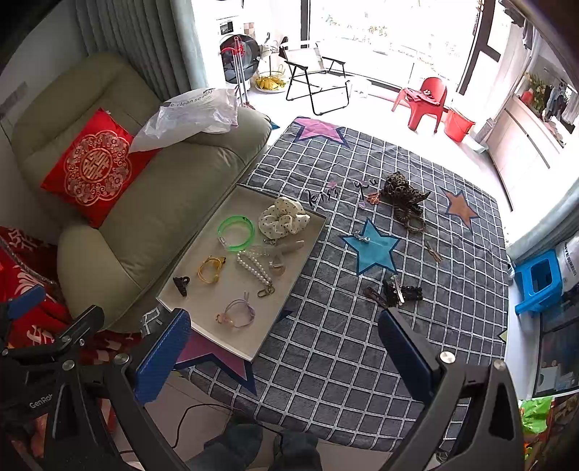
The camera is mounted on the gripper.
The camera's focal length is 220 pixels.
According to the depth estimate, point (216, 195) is 697 millimetres from the camera.
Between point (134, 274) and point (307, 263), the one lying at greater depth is point (134, 274).
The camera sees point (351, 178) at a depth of 516 millimetres.
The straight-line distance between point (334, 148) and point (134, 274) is 674 millimetres.
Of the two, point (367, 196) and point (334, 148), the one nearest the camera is point (367, 196).
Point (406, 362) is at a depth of 77 millimetres.
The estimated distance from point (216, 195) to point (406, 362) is 714 millimetres.
